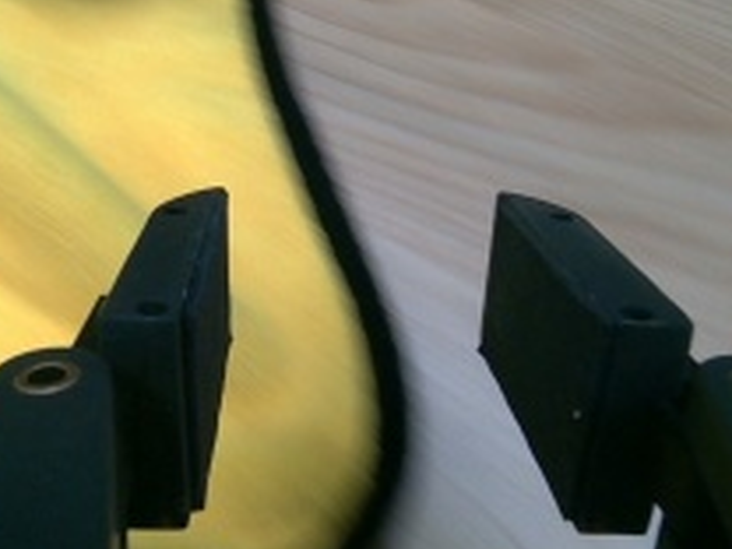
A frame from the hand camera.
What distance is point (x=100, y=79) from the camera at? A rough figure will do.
8 inches
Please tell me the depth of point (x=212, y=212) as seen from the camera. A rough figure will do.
4 inches
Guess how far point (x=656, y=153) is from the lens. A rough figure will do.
8 inches
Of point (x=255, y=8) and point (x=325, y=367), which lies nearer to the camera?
point (x=325, y=367)
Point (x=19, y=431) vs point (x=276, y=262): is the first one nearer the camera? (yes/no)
yes
